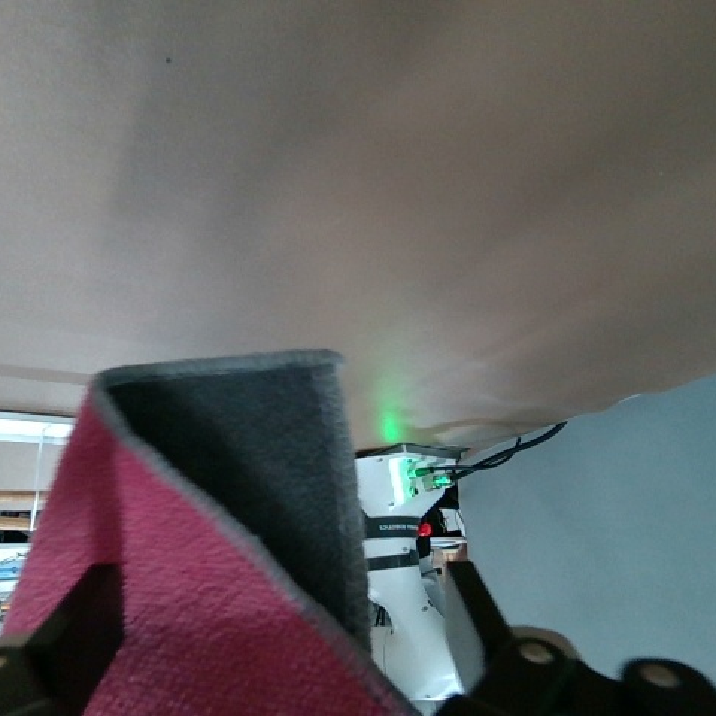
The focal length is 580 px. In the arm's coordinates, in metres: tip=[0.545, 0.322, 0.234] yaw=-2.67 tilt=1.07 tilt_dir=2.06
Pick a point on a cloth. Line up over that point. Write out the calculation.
Cloth: pixel (205, 481)
Spot straight below the gripper: (283, 515)
Gap right in the picture ~ -0.023 m
Gap up in the picture ~ -0.002 m
Picture right, in the arm's axes = (cos(yaw), sin(yaw)) = (cos(-2.67), sin(-2.67)) = (-0.891, -0.454)
Picture up, in the arm's axes = (-sin(yaw), cos(yaw)) = (0.454, -0.891)
Move = gap right * picture right + gap up * picture up = -0.023 * (-0.891, -0.454) + (-0.002) * (0.454, -0.891) = (0.020, 0.012) m
Target = tip + move = (0.545, 0.322) + (0.020, 0.012) = (0.565, 0.334) m
Length of the move = sqrt(0.020**2 + 0.012**2) = 0.023 m
Already lined up (within 0.02 m)? 0.023 >= 0.02, so no
